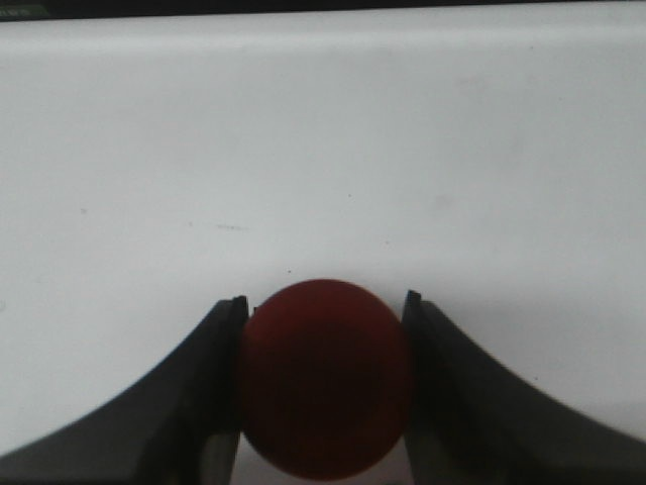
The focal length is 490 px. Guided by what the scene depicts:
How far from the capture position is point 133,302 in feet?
0.579

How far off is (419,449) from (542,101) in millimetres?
152

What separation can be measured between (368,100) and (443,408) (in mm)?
139

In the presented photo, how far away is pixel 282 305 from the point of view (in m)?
0.103

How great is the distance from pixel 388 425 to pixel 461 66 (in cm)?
15.6

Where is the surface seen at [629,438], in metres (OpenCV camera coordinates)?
(0.040, 0.028, 0.065)

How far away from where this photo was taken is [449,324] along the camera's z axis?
0.334ft

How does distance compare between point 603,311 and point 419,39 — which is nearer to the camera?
point 603,311

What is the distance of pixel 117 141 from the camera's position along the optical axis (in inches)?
7.59

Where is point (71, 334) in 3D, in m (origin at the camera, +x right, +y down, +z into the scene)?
(-0.088, 0.040, 0.173)

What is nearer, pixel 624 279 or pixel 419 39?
pixel 624 279

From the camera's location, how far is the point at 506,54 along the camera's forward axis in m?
0.205

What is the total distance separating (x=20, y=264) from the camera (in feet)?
0.589

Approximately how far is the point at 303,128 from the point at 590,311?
4.92 inches

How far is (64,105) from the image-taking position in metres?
0.197

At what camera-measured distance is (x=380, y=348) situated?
9.8cm

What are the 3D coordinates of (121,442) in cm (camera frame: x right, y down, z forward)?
(-2.6, 2.8, 6.4)

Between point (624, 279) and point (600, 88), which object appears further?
point (600, 88)

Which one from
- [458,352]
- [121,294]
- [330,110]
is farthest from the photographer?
[330,110]

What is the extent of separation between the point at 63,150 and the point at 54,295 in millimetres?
56

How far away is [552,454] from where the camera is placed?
0.198 feet

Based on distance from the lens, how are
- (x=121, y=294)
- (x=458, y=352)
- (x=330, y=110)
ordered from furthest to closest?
(x=330, y=110)
(x=121, y=294)
(x=458, y=352)

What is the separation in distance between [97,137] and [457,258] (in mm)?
145
